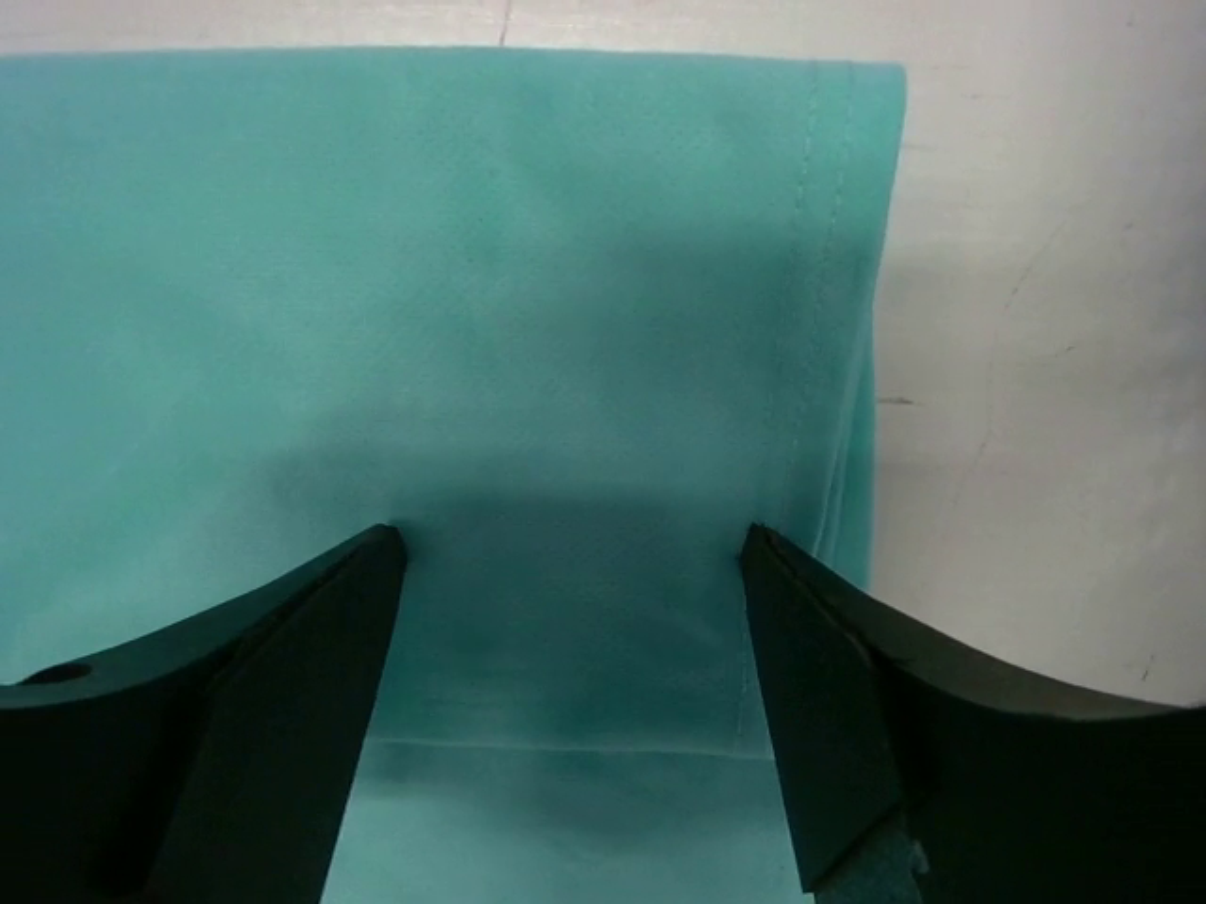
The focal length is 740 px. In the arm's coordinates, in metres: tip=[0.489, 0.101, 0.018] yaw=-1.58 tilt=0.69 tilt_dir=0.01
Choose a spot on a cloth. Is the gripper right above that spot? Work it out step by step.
Cloth: pixel (517, 306)
Spot straight below the gripper: (572, 545)
Offset right in the image: about -0.010 m
Offset up in the image: about 0.048 m
Image right, in the arm's axes = (cos(yaw), sin(yaw)) = (cos(-1.58), sin(-1.58)) = (-0.009, -1.000)
Image up, in the arm's axes = (-sin(yaw), cos(yaw)) = (1.000, -0.009)
Move = offset right * image right + offset up * image up = -0.010 * (-0.009, -1.000) + 0.048 * (1.000, -0.009) = (0.048, 0.010) m
Target = tip + move = (0.489, 0.101) + (0.048, 0.010) = (0.537, 0.111) m
Distance to move = sqrt(0.048^2 + 0.010^2) = 0.049 m
Lined up (within 0.02 m)? 0.049 >= 0.02, so no
